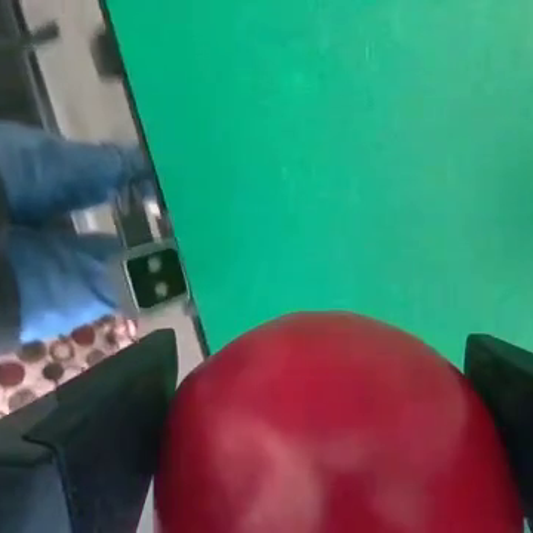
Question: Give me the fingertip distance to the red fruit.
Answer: approximately 0.042 metres

